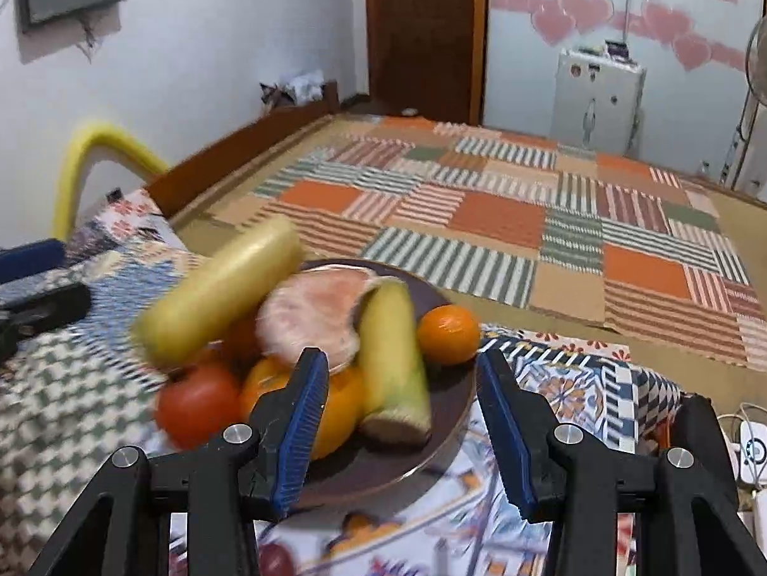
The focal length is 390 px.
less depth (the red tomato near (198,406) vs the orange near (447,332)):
red tomato
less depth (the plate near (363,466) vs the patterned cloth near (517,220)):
plate
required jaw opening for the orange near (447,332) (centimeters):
3.5
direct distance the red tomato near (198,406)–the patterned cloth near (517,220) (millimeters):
696
